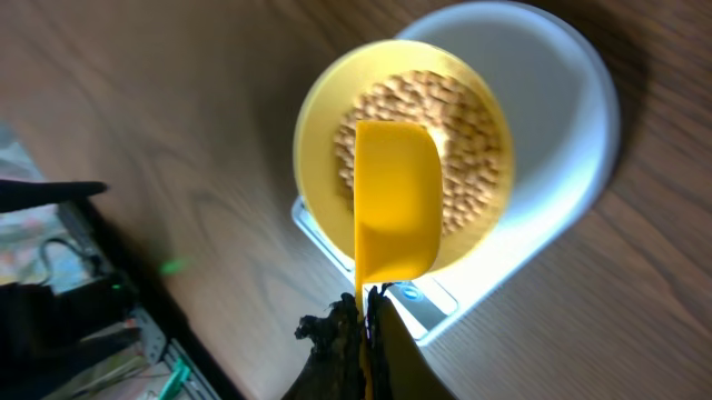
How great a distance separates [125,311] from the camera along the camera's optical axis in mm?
461

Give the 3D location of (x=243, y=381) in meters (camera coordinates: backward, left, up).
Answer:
(-0.420, 0.128, -0.215)

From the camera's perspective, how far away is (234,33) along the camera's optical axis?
0.328 m

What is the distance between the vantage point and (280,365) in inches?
14.95

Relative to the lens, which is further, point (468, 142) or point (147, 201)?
point (147, 201)

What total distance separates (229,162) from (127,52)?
20.2 centimetres

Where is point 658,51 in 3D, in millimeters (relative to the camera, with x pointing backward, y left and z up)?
(-184, -157, 75)

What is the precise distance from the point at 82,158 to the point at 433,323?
53.8 cm

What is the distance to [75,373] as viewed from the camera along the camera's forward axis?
0.206 m

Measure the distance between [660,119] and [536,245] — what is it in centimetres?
9.1

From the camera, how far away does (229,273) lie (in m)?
0.394

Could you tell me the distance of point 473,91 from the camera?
18.3cm

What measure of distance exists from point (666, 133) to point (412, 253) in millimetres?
177

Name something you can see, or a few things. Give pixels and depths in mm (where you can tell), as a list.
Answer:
- bowl (317,122): 196 mm
- spoon (396,211)
- beans (473,122): 187 mm

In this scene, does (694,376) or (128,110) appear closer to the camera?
(694,376)

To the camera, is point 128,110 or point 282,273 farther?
point 128,110

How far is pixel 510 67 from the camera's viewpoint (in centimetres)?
18.3

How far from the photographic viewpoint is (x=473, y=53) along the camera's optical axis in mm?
192
